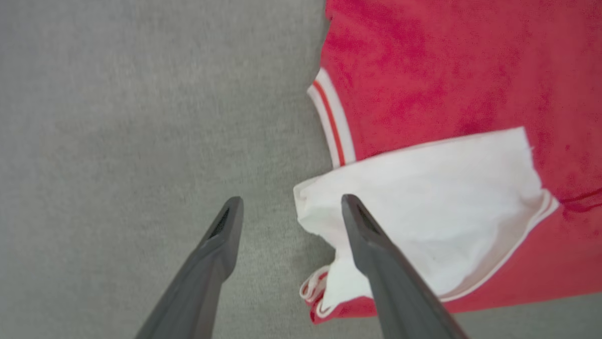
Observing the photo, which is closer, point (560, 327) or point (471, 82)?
point (471, 82)

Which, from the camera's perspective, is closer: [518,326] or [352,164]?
[352,164]

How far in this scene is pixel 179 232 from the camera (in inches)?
6.73

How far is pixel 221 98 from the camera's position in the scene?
0.519 feet

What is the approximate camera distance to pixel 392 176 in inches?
5.93

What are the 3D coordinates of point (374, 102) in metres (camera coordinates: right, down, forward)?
(0.044, -0.040, 0.151)

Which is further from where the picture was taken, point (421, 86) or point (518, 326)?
point (518, 326)

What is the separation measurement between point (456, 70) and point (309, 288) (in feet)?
0.537

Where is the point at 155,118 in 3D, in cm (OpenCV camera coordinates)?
(-9.7, -3.4, 16.2)

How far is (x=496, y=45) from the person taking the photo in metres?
0.144

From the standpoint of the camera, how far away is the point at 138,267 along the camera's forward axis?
17.7cm

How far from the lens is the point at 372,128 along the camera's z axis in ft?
0.499

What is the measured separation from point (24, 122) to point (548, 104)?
0.362m

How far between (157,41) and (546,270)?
303 millimetres

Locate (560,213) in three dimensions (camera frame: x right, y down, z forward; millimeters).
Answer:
(163, 27, 148)

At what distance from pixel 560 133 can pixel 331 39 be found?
0.155 m

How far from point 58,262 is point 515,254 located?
1.110 ft

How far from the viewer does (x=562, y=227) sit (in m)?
0.149

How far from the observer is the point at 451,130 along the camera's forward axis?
15.1cm

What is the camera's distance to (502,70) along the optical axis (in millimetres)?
146

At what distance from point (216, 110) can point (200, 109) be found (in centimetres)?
1.1
